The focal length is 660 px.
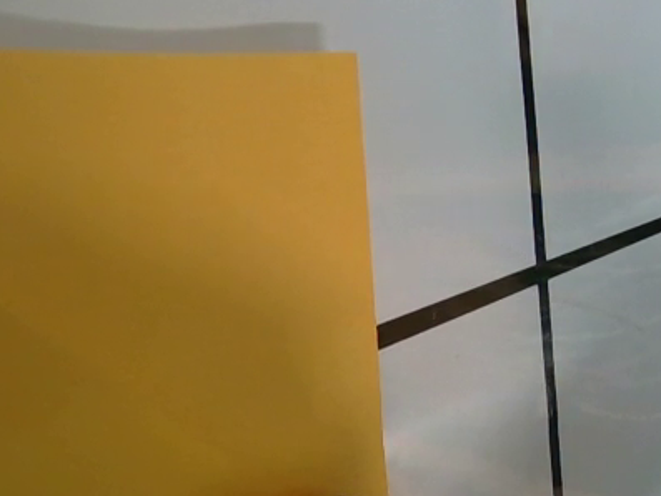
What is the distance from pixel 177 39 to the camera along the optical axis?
3.15 inches

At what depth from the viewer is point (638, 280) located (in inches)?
6.58

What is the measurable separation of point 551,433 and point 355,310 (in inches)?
2.81

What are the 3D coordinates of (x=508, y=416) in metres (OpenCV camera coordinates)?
(0.035, 0.033, 0.128)

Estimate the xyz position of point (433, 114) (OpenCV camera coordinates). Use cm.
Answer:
(1.7, -2.2, 11.2)

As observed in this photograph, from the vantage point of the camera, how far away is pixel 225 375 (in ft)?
0.257

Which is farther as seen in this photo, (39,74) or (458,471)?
(458,471)

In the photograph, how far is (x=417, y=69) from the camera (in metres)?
0.109

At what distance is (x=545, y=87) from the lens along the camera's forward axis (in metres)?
0.135

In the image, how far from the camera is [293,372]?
85 millimetres

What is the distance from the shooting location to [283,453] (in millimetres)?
84

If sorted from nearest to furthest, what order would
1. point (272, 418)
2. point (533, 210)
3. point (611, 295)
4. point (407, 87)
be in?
1. point (272, 418)
2. point (407, 87)
3. point (533, 210)
4. point (611, 295)

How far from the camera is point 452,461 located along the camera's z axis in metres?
0.116

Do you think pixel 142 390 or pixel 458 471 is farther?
pixel 458 471

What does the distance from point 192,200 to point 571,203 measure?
0.097 metres

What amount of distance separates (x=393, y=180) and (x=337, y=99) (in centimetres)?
2.1

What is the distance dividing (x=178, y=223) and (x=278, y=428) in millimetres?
30

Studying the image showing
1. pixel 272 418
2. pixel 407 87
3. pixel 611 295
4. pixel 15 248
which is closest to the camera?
pixel 15 248

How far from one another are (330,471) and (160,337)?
34mm

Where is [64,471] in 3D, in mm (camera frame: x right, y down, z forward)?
(-27, 23, 66)

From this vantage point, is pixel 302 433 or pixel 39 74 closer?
pixel 39 74

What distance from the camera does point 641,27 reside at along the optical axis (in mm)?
165

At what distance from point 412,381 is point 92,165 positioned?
0.064 m
